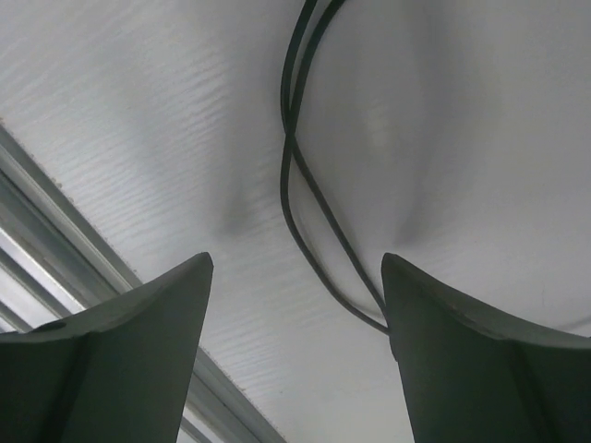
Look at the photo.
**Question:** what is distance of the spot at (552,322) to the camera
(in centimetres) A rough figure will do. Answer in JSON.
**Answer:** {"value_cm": 17}

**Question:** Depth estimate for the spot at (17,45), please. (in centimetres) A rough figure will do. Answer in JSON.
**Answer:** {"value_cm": 12}

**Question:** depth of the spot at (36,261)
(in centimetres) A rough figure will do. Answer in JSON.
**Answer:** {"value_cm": 17}

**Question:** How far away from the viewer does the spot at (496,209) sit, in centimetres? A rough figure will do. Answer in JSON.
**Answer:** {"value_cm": 14}

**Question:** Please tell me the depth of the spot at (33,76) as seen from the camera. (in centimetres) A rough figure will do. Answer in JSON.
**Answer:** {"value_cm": 13}

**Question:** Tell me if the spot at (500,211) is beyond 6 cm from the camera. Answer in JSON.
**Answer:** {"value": true}

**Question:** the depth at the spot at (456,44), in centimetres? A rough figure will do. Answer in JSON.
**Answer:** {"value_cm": 11}

